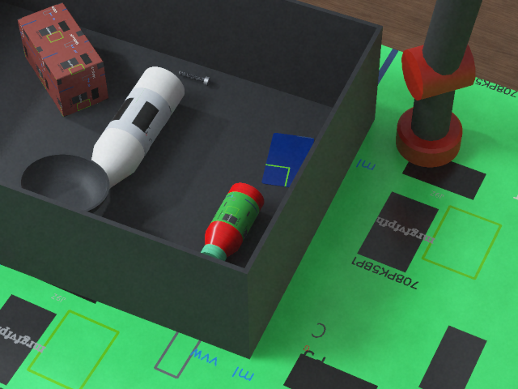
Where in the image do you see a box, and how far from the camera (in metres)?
(63, 59), 1.709 metres

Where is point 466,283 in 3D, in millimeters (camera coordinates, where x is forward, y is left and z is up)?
(1577, -247, -106)

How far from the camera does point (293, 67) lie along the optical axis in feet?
5.655

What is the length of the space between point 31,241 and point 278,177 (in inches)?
13.12

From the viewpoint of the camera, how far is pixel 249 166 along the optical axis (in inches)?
66.48

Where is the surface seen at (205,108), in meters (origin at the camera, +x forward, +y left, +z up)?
(1.752, 0.071, 0.114)

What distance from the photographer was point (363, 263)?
1.596m

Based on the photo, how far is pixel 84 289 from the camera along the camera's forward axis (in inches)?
61.34

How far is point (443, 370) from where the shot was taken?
150.3 cm

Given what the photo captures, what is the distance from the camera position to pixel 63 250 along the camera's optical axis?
1508 millimetres

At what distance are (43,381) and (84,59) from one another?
43.9cm

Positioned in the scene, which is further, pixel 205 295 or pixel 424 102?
pixel 424 102

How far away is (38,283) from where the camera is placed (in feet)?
5.196

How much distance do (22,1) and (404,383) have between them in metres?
0.786

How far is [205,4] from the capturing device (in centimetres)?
170.4

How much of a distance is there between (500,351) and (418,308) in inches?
4.22

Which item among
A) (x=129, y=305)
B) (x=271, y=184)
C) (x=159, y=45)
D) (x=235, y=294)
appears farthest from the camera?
(x=159, y=45)

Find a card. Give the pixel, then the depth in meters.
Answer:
(285, 158), 1.695 meters

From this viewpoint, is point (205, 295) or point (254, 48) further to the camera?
point (254, 48)
